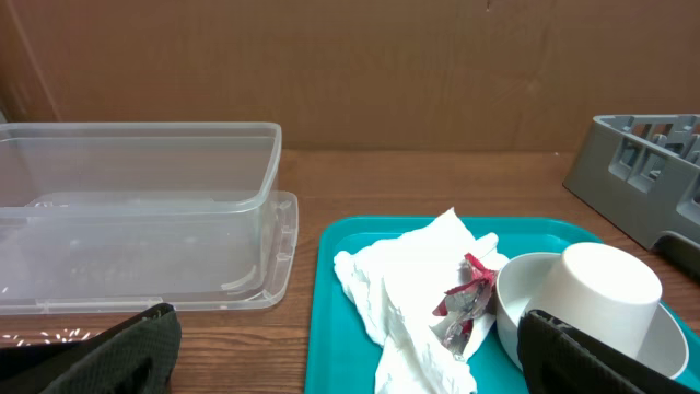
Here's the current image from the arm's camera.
From the camera's view, which way would the white cup have to be slid to move it away from the gripper, right or left?

Right.

If I slice the image with a vertical cut through the gripper, which piece, left or right, would not contain the white cup?

Left.

